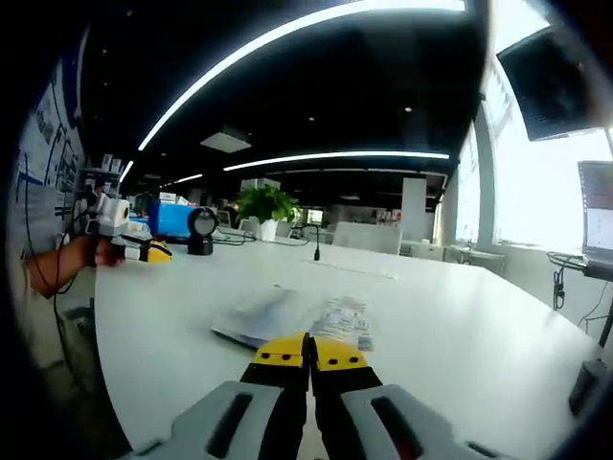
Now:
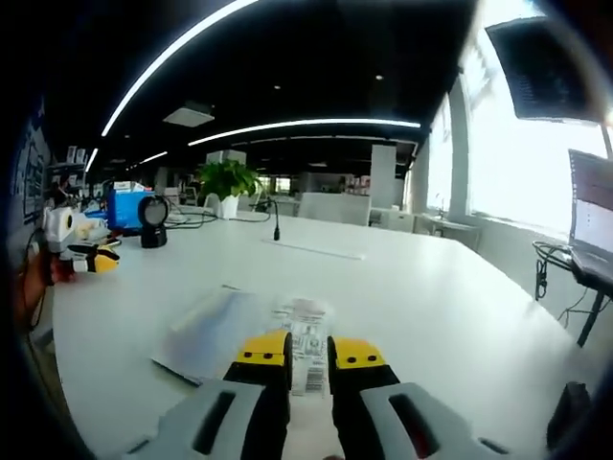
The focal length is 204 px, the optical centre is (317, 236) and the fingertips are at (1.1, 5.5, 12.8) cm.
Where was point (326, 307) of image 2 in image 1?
[360, 315]
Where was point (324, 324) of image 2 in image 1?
[357, 329]
